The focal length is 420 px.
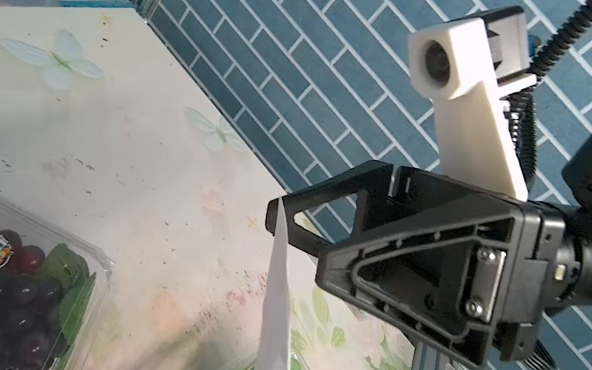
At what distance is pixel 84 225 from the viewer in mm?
417

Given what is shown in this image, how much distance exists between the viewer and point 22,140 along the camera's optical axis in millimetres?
418

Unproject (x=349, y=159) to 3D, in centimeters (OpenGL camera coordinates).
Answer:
(8.7, 4.0, -70.5)

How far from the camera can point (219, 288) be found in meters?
0.493

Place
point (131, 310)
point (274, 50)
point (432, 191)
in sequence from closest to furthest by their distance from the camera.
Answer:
point (432, 191)
point (131, 310)
point (274, 50)

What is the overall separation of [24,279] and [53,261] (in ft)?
0.086

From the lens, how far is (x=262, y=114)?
737mm

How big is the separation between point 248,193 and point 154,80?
21.2 cm

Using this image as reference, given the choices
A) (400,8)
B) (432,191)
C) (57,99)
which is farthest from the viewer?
(400,8)

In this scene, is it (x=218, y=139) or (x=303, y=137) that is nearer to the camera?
(x=218, y=139)

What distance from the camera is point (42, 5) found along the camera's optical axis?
0.540 m

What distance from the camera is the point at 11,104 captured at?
43.1cm

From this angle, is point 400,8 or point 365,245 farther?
point 400,8

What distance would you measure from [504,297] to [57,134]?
44.8 cm

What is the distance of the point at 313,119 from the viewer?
2.314 feet

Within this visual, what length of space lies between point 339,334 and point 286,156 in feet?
0.956

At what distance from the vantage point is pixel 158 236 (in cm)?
47.2

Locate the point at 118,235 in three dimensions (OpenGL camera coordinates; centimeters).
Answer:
(-18.3, -4.7, -43.6)

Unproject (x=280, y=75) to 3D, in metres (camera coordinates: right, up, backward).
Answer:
(-0.028, 0.172, -0.702)

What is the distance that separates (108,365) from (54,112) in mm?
263

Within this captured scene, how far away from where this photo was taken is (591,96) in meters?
0.550

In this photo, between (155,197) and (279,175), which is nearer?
(155,197)

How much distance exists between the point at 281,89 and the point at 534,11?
37.9cm
